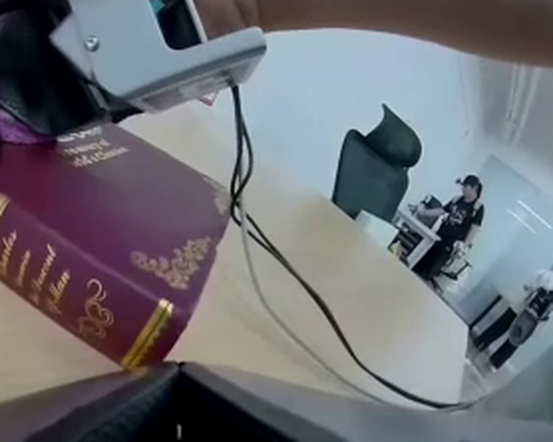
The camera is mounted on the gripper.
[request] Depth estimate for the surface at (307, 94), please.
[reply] 141.6 centimetres
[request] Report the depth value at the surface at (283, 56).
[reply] 116.8 centimetres
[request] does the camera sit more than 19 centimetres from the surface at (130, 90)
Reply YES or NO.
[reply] NO
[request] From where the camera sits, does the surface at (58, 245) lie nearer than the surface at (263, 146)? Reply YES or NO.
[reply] YES
